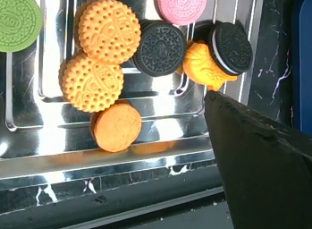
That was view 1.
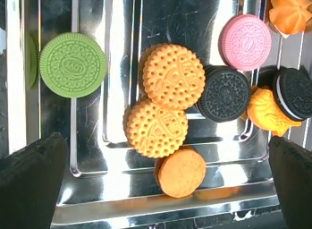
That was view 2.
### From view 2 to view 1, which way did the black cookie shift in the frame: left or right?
left

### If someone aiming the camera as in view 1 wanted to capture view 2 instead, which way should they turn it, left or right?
left

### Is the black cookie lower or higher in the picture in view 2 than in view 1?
lower

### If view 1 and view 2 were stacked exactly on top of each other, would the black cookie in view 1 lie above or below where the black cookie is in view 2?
above

